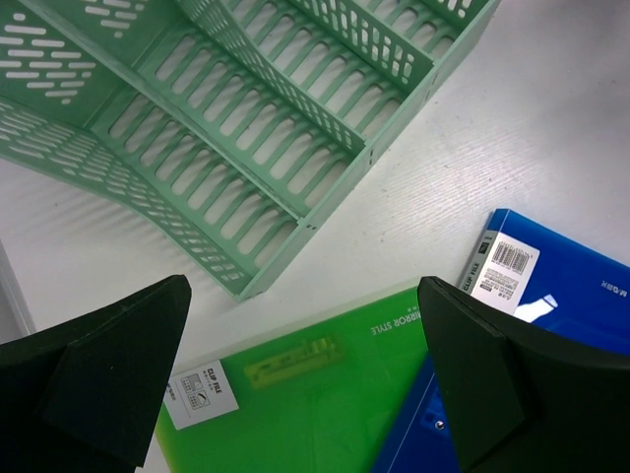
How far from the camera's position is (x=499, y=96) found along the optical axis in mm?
365

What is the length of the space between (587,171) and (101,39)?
0.459 metres

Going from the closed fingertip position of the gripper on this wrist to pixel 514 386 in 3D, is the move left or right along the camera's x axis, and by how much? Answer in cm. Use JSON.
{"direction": "right", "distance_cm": 4.6}

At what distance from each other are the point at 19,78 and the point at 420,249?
37.2 cm

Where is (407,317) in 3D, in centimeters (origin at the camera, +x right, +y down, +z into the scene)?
(8.4, 7.2, 36.1)

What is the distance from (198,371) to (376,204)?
23.9 cm

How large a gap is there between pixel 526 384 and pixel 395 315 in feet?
0.961

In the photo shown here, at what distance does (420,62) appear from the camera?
30.3 cm

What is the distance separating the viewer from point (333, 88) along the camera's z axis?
1.247ft

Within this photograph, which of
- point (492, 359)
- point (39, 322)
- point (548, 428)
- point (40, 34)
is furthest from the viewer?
point (39, 322)

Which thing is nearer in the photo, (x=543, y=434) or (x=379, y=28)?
(x=543, y=434)

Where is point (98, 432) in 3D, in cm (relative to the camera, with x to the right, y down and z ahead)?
(-5.1, 4.5, 8.9)

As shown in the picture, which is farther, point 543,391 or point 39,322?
point 39,322

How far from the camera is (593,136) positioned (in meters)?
0.354

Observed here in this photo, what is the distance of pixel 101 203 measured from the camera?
1.336ft

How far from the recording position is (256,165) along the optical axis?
15.26 inches

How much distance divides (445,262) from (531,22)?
0.800 feet

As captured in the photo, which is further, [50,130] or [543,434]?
[50,130]

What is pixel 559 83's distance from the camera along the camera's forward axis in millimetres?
359

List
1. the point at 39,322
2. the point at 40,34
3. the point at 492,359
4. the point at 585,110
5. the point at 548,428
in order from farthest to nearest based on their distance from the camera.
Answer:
the point at 39,322, the point at 585,110, the point at 40,34, the point at 492,359, the point at 548,428

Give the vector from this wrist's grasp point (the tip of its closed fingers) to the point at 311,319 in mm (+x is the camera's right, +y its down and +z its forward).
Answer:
(0, 61, 230)

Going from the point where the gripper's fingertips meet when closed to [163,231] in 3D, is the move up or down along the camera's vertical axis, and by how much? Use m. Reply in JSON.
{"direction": "up", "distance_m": 0.025}

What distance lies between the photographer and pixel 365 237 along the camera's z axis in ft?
1.234

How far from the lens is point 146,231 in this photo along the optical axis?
1.314 ft

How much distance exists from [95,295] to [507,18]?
0.500 meters

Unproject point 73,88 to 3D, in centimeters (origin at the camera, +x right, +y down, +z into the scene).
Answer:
(-22.7, -14.2, 35.3)

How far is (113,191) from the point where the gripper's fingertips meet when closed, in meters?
0.221
